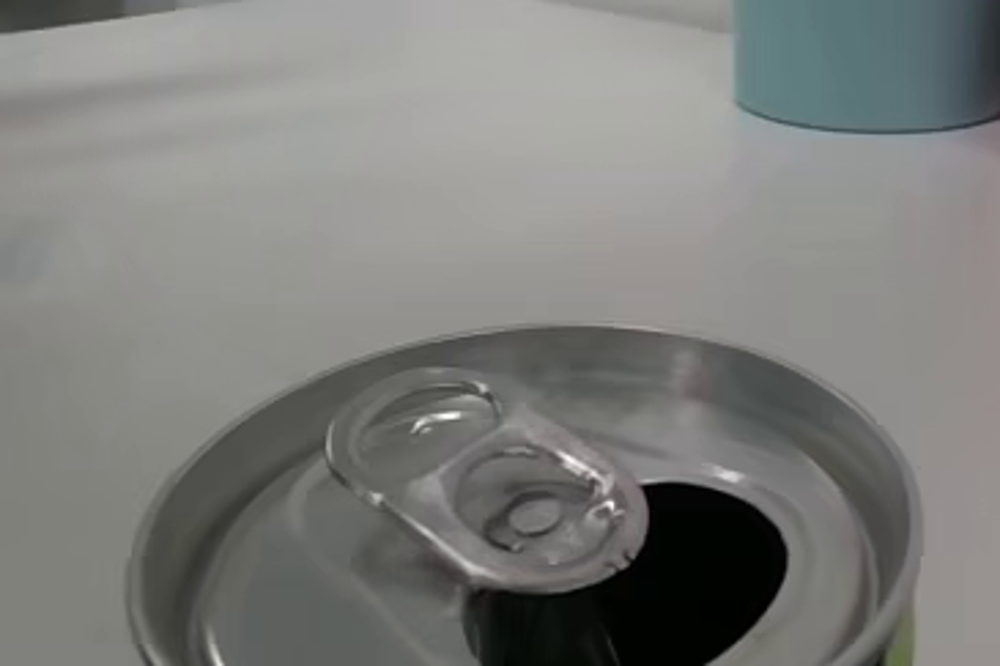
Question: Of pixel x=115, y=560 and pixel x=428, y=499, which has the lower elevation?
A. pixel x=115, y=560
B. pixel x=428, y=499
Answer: A.

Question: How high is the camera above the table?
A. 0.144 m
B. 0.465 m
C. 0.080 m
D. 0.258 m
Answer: A.

